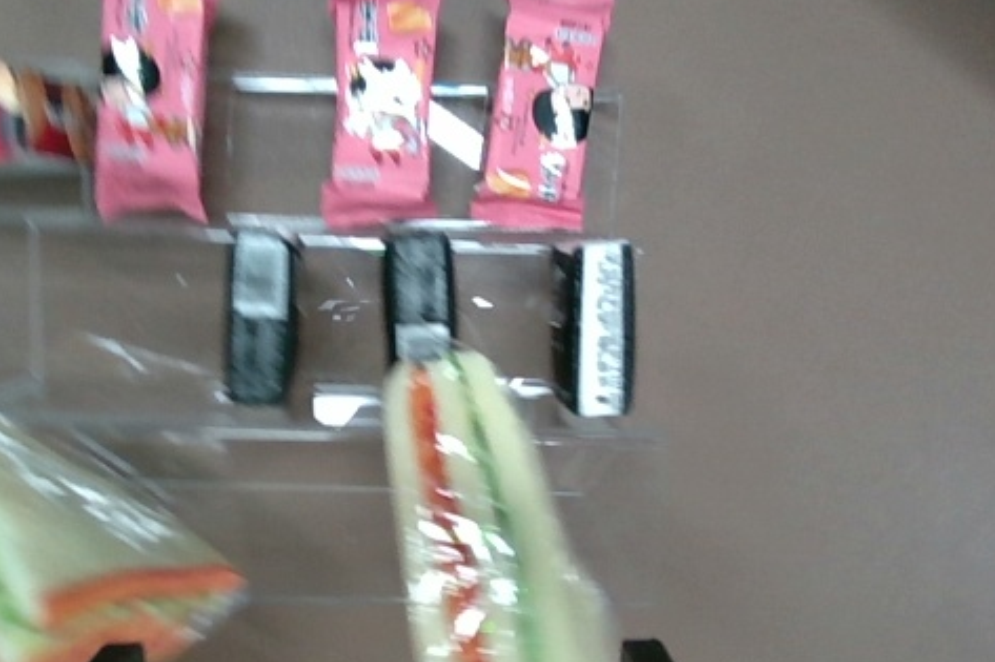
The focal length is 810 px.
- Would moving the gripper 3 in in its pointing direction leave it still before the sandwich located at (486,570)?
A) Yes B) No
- A)
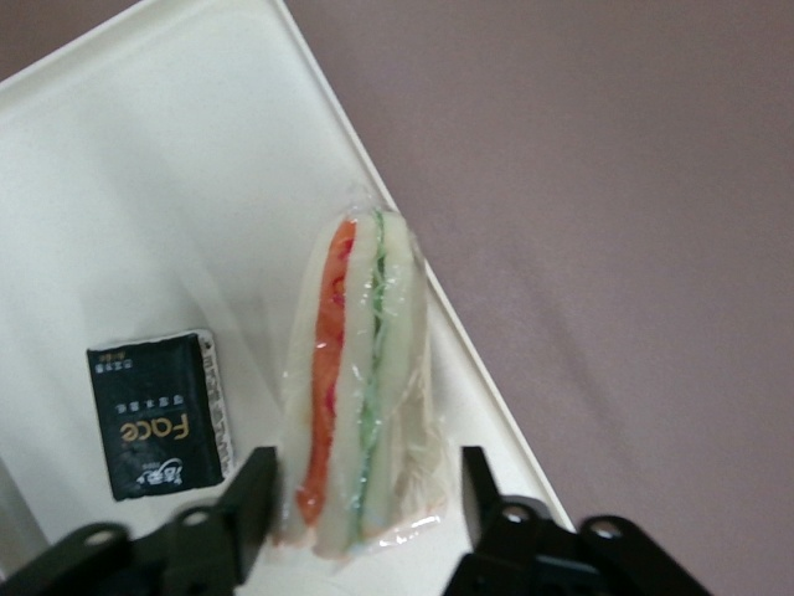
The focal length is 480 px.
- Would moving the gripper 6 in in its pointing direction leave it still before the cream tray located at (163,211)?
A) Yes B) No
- B)
